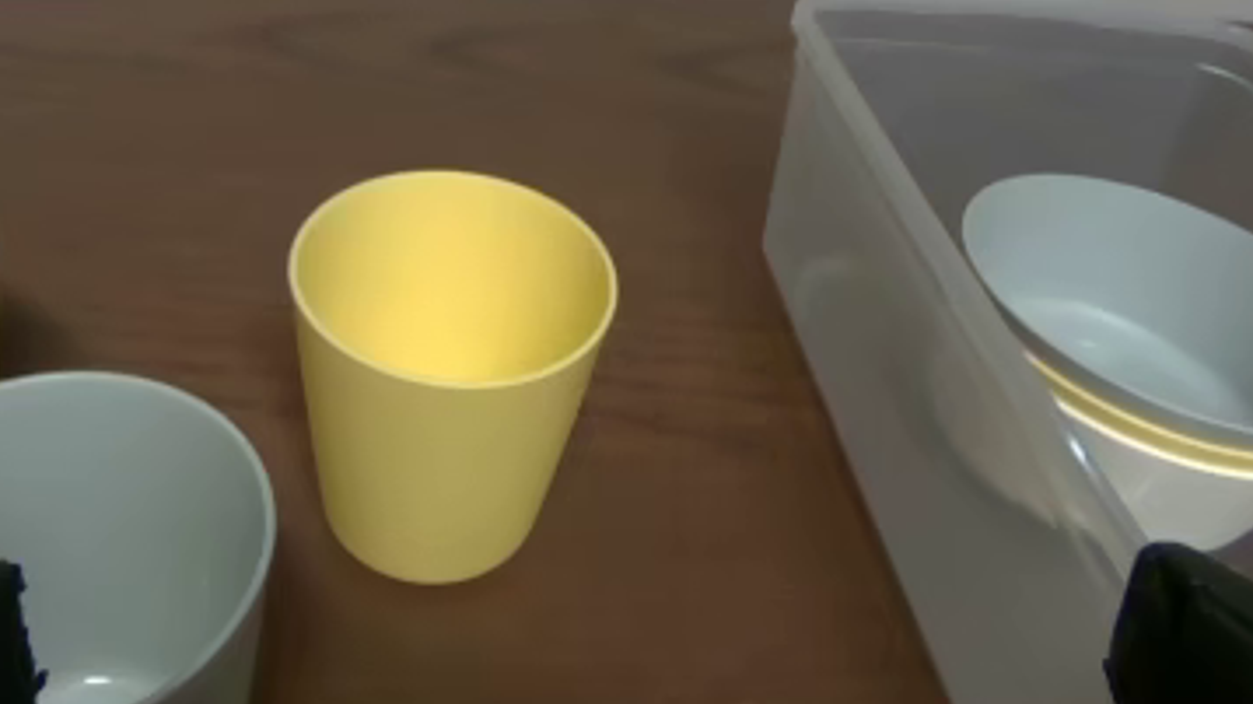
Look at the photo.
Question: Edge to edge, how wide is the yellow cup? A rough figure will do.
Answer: 6 cm.

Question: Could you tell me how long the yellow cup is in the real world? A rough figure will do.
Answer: 10 cm.

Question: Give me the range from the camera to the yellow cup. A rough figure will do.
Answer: 30 cm.

